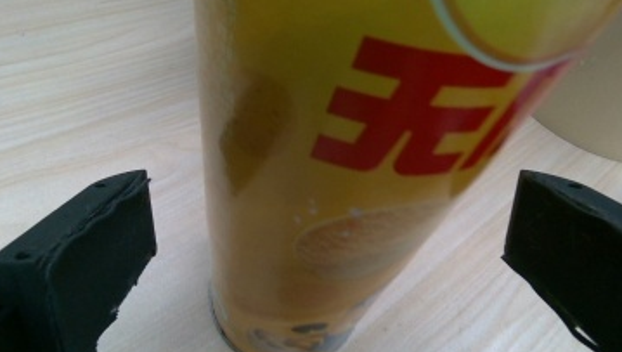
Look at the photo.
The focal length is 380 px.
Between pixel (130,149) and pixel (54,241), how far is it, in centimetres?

17.0 centimetres

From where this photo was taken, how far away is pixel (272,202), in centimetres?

8.3 centimetres

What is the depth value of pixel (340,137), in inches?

2.6 inches

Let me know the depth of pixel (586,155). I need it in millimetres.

283 millimetres

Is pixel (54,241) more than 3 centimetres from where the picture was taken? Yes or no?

yes

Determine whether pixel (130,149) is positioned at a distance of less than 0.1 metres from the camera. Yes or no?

no

